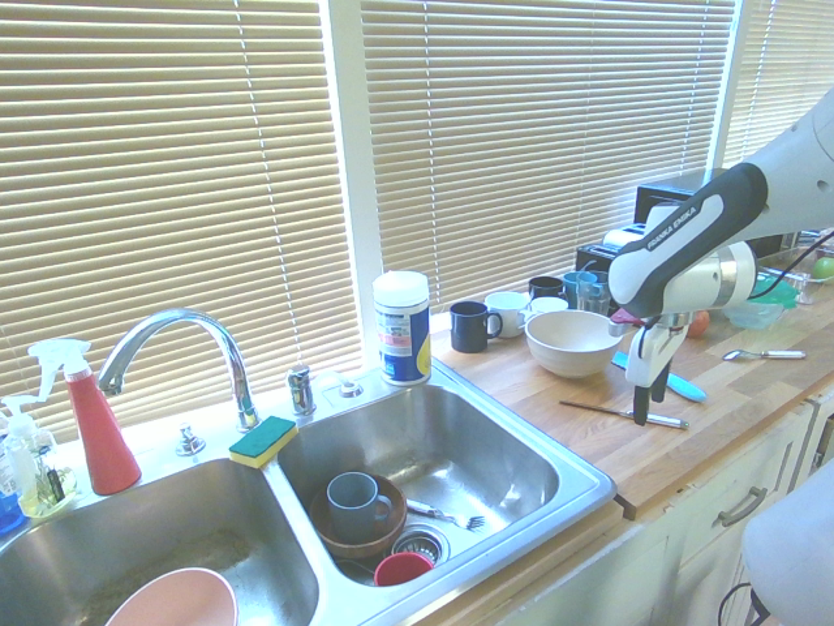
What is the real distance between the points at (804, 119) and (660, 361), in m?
0.394
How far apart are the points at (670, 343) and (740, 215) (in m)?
0.346
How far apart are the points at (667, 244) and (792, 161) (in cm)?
14.3
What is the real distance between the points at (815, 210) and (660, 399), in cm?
49.0
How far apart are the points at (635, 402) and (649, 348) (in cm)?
12.3
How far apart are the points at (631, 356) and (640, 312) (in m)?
0.121
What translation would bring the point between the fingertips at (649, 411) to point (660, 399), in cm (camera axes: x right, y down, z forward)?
2.8, -1.6, 2.3
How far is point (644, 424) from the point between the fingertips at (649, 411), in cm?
4.9
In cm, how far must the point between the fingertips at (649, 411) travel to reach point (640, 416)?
5.4
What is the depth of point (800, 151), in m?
0.449
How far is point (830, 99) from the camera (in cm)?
42.3
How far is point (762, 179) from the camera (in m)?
0.473
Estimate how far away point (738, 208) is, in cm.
48.7
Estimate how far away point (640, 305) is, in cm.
63.5
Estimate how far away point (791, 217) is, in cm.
47.1
